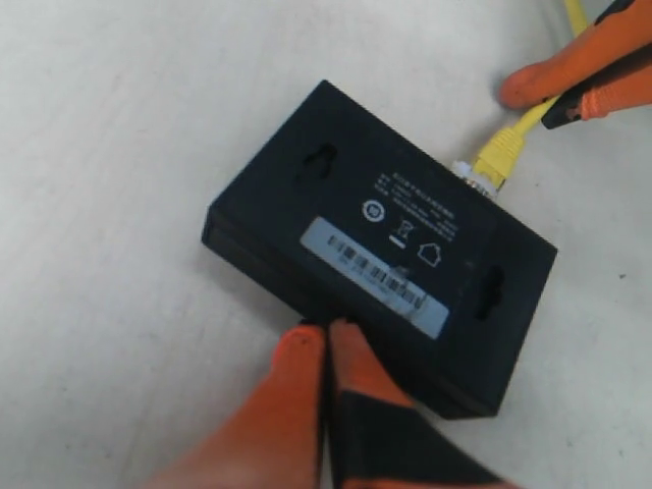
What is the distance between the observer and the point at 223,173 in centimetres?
14.7

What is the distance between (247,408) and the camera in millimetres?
79

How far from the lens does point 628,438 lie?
0.496ft

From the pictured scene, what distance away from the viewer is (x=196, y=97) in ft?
0.510

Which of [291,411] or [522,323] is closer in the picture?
[291,411]

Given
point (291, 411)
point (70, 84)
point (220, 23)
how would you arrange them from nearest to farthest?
1. point (291, 411)
2. point (70, 84)
3. point (220, 23)

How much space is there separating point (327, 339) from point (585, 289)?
0.351 ft

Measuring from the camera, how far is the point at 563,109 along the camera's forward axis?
178mm

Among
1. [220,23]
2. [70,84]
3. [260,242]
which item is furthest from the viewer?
[220,23]

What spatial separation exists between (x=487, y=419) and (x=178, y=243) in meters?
0.096

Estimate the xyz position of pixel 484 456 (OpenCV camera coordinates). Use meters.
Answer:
(0.042, 0.062, 0.133)

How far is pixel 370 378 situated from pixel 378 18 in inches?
5.91

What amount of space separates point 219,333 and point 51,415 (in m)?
0.040

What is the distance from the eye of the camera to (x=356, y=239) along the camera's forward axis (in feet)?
0.392

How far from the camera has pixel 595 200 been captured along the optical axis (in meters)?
0.186

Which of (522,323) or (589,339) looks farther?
(589,339)

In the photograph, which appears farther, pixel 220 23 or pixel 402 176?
pixel 220 23

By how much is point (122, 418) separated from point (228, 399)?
0.024 meters

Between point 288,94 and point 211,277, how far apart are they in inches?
2.69

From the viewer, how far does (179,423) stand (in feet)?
0.388

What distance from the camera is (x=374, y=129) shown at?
0.134 m

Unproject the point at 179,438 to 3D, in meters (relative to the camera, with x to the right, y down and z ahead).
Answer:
(-0.034, 0.050, 0.117)

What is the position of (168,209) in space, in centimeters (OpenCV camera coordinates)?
(-4.3, -0.3, 13.8)
